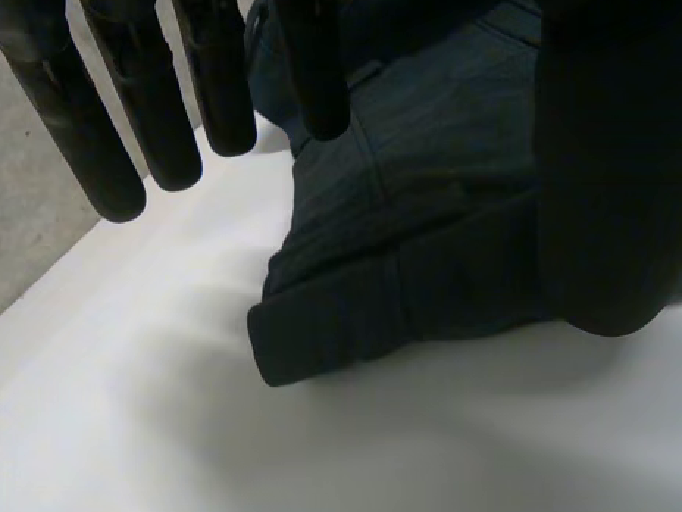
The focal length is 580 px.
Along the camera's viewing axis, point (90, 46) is 47.1 centimeters out.
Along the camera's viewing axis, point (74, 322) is 34.2 centimeters out.
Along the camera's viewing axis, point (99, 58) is 47.6 centimeters out.
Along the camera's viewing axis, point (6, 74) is 43.5 centimeters out.
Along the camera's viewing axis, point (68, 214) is 46.5 centimeters out.
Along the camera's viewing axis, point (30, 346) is 35.0 centimeters out.
